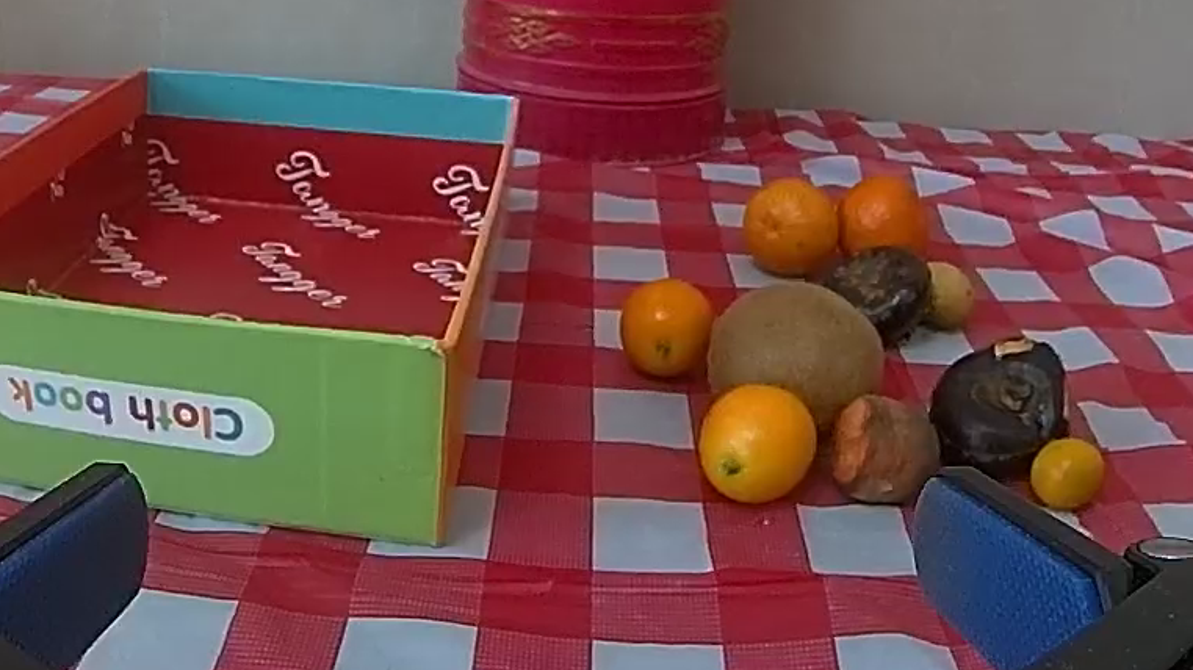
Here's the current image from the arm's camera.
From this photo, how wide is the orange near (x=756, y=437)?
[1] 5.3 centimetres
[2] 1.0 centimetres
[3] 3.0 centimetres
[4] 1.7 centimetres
3
